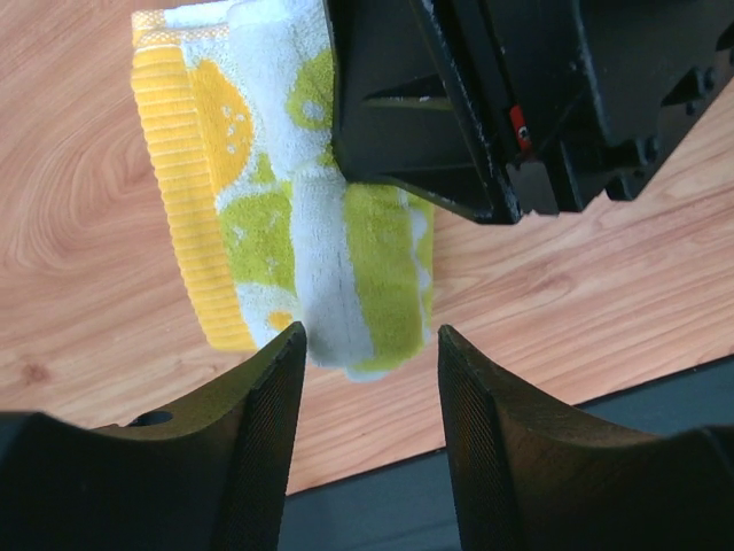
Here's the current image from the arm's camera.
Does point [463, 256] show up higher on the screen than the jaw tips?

Yes

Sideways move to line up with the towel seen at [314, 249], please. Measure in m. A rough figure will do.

Left by 0.02 meters

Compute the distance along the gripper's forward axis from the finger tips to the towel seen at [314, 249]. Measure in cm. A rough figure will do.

~2 centimeters

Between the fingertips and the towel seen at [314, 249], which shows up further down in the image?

The fingertips

